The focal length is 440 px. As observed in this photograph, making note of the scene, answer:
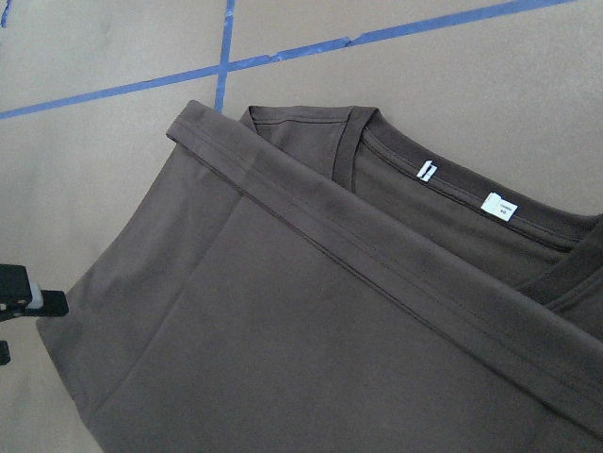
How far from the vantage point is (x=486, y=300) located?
0.903 ft

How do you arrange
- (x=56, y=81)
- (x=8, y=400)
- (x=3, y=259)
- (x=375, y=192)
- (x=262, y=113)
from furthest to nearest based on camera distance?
(x=56, y=81)
(x=3, y=259)
(x=8, y=400)
(x=262, y=113)
(x=375, y=192)

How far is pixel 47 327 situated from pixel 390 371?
1.110ft

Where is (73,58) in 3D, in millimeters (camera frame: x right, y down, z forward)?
(-275, -200, 520)

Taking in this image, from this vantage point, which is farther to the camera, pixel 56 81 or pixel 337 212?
pixel 56 81

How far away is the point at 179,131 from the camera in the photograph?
419mm

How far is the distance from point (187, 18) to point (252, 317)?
31.9 centimetres

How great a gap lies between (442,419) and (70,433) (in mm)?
319

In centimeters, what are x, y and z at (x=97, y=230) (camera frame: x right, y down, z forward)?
(-20.4, 0.6, 43.2)

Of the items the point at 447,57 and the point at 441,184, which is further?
the point at 447,57

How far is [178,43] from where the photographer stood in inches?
17.69

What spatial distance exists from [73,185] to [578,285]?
46.4cm

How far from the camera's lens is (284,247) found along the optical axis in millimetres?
343

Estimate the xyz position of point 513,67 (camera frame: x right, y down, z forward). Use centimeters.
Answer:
(14.8, -11.1, 30.5)

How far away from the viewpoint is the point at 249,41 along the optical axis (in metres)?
0.411

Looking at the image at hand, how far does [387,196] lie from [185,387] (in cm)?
21.8

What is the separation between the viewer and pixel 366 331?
0.300m

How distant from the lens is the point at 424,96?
12.85 inches

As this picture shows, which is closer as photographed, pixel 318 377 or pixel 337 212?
pixel 318 377

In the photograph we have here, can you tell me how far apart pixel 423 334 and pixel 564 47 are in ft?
0.708

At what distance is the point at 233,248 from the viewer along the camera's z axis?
1.186 feet

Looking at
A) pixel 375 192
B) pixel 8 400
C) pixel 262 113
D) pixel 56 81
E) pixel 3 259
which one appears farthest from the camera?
pixel 56 81

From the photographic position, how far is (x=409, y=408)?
277 mm
